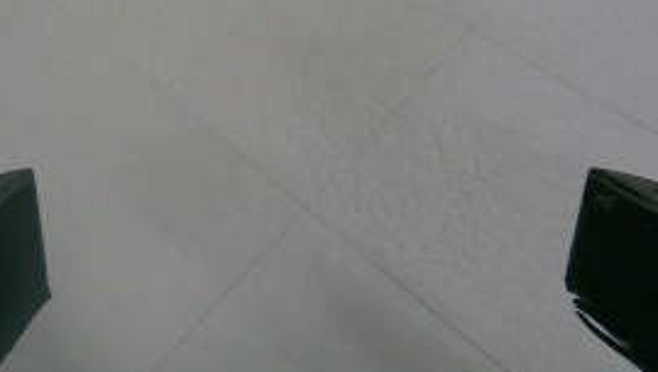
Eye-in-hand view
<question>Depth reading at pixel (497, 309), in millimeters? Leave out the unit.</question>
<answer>166</answer>
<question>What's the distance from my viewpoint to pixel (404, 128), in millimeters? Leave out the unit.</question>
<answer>189</answer>
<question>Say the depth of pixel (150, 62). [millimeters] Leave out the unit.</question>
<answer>199</answer>
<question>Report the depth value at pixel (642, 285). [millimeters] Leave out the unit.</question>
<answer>85</answer>
